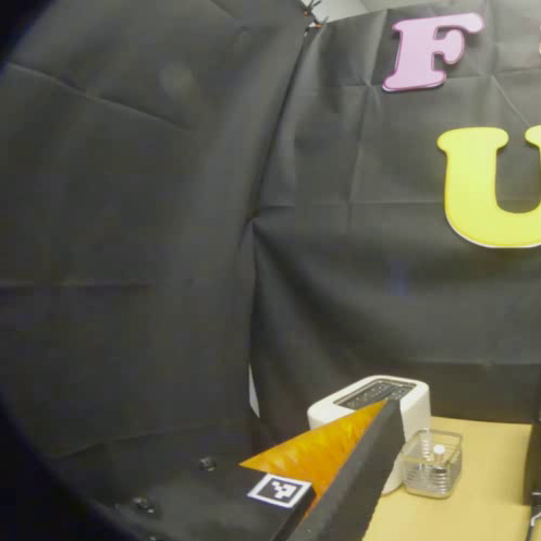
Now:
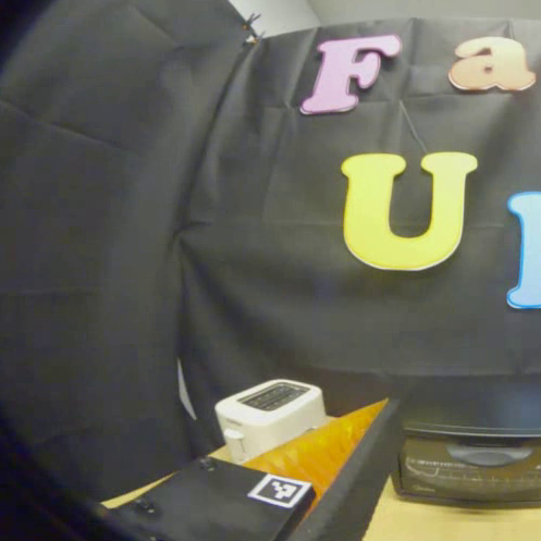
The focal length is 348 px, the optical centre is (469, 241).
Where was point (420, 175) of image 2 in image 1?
[525, 149]
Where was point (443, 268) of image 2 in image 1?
out of view
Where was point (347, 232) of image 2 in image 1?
[450, 209]
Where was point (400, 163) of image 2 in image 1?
[502, 137]
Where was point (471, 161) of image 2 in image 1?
out of view
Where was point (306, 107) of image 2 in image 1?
[389, 84]
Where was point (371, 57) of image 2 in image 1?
[454, 34]
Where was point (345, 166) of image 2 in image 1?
[442, 140]
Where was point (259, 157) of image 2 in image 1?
[341, 136]
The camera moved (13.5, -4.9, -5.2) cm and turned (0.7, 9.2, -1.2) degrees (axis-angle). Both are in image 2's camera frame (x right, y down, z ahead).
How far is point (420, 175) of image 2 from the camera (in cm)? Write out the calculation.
In image 1: (525, 149)
Lens distortion: too large to triangulate
Depth ≈ 88.8 cm
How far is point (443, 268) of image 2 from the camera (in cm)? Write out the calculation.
In image 1: out of view, so can't triangulate
Depth ≈ 82.8 cm
